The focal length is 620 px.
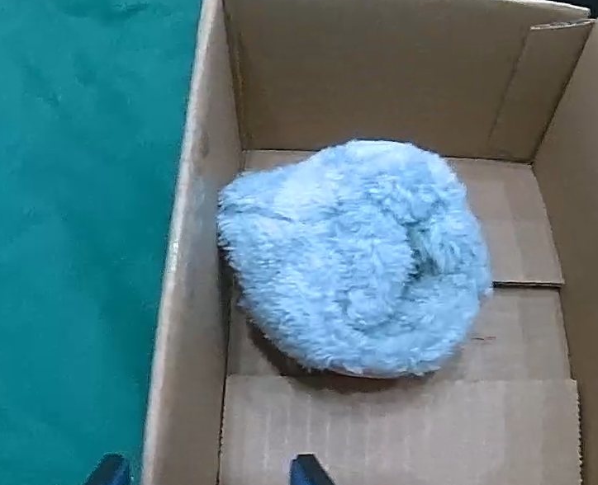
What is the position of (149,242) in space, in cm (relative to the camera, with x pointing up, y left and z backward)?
(0.0, 6.7, -27.2)

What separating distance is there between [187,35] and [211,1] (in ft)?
0.482

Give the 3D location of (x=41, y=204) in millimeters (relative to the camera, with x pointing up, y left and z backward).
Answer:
(21, 126, -285)

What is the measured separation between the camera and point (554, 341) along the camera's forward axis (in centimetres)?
23.2

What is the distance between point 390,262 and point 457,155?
115 millimetres

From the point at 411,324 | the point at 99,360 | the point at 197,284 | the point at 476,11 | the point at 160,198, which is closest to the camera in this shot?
the point at 197,284

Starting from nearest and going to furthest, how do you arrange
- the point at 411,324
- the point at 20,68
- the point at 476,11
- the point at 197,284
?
the point at 197,284
the point at 411,324
the point at 476,11
the point at 20,68

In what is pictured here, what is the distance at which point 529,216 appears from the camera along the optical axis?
0.259 m

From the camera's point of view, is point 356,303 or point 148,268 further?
point 148,268

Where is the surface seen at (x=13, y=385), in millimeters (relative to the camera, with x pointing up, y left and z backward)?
(-60, 122, -239)

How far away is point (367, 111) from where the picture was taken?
260 mm

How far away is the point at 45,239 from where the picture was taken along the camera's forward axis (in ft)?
0.904

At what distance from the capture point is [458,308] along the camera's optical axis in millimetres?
195

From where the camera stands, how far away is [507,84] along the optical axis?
24.1 cm

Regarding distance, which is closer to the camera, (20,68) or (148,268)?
(148,268)

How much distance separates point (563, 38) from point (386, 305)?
0.131 metres

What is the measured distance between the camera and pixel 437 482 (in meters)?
0.201

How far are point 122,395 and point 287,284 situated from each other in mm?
98

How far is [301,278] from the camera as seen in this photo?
0.183 metres

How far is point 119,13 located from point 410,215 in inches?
10.24

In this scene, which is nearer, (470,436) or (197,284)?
(197,284)

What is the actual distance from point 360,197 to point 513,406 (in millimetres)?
100

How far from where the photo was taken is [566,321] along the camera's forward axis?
0.235 metres
